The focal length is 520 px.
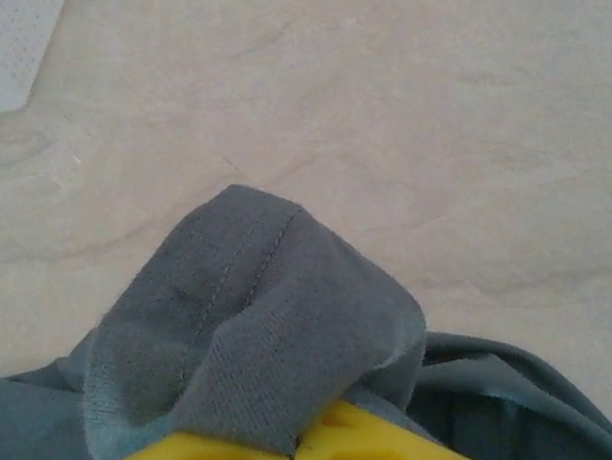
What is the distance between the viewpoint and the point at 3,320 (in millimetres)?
401

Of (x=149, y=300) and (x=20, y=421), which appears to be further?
(x=20, y=421)

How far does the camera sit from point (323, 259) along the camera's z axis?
0.096 meters

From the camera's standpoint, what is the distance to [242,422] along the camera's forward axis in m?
0.072

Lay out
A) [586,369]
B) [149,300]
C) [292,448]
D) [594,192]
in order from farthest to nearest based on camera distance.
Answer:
[594,192] > [586,369] > [149,300] > [292,448]

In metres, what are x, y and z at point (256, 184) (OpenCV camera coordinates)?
(-0.037, -0.034, 0.382)

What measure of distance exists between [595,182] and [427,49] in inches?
6.01

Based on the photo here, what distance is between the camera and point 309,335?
81mm

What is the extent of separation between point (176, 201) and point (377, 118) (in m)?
0.164

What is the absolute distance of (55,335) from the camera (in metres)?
0.380

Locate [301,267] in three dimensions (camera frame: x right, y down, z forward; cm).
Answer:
(-0.1, 0.7, 9.3)

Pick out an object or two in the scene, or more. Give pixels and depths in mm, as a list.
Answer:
- t-shirt (251,318): 83 mm

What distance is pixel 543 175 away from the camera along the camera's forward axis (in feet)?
1.062

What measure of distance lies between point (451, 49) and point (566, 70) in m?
0.079

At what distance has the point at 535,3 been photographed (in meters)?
0.375

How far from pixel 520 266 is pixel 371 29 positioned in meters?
0.220

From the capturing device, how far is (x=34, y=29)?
492mm

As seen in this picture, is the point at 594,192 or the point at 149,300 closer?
the point at 149,300
